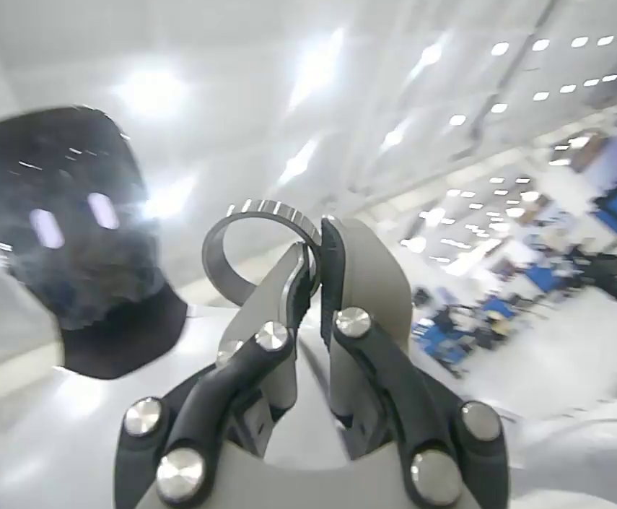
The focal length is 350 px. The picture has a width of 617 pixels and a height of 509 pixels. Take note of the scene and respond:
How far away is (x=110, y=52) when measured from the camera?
10.265ft

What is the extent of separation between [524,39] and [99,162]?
22.051 ft

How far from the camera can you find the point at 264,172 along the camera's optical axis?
15.564 ft

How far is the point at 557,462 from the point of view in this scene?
0.381 meters

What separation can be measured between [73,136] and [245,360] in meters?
0.358

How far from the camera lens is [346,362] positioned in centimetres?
8.7

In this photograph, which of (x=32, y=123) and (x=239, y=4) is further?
(x=239, y=4)

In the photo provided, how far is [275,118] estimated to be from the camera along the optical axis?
4271 mm

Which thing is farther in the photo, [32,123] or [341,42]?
[341,42]

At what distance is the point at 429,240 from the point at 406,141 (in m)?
1.929

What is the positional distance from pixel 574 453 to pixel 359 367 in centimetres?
43.6

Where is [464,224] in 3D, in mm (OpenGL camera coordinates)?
(3069, 593, -6596)

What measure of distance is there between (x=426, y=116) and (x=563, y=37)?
251.0 cm

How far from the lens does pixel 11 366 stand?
4.298 meters

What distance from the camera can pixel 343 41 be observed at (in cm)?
392.3

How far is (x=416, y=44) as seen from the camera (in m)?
4.332

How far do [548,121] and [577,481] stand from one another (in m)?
8.307

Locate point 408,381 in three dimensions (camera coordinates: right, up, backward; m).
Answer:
(0.022, -0.027, -0.075)

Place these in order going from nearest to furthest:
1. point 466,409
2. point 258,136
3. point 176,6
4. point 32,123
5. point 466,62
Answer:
point 466,409
point 32,123
point 176,6
point 258,136
point 466,62

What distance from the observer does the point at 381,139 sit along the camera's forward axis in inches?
208.78

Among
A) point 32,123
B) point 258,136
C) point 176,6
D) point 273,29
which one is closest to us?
point 32,123

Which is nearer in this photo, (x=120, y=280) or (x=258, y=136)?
(x=120, y=280)

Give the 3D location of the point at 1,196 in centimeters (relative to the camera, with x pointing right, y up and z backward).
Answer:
(-28.4, 5.3, -30.4)
